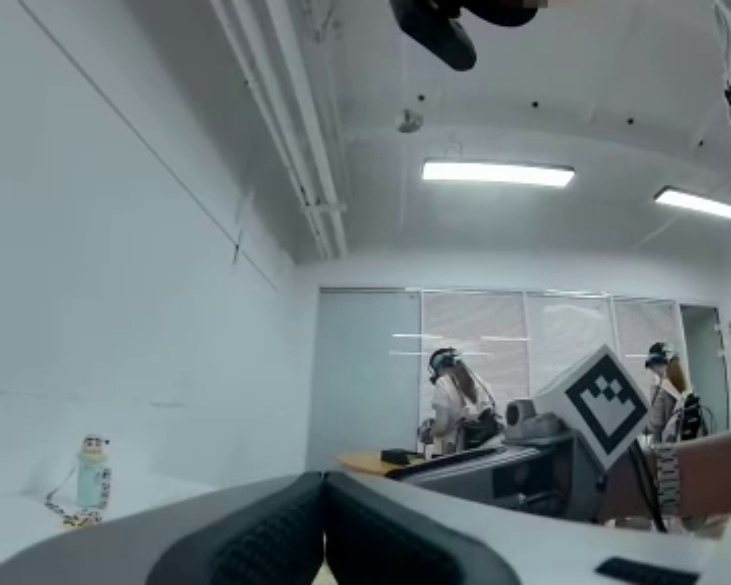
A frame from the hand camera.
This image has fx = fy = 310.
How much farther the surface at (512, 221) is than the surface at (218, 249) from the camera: 1.80m.
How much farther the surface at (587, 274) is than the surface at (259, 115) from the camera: 1.00m.
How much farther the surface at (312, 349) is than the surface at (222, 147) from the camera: 1.30m.
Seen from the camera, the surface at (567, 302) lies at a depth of 3.23m.
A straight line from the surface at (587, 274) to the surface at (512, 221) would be 1.09m long.
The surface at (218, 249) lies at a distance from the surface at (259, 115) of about 1.34m.
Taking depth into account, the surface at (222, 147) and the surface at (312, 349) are 2.10m apart.
